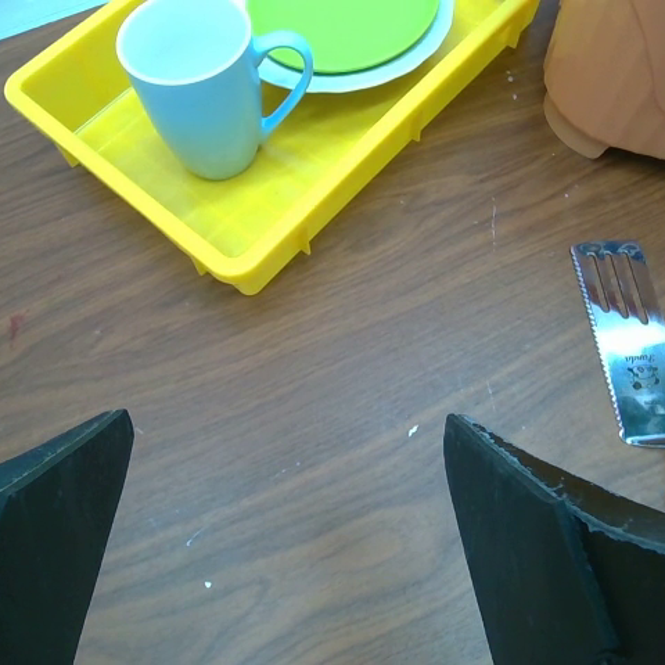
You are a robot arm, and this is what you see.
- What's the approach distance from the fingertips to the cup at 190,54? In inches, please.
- Estimated 11.3 inches.
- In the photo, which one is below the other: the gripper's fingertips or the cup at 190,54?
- In the photo, the gripper's fingertips are below the cup at 190,54.
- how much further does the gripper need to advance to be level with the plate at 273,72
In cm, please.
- The plate at 273,72: 32.9 centimetres.
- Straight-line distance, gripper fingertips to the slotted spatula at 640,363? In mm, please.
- I estimate 286 millimetres.
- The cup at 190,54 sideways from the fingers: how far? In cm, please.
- 7.0 centimetres to the left or so.
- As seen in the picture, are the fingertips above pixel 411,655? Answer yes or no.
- Yes.
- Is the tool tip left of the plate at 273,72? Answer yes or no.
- no
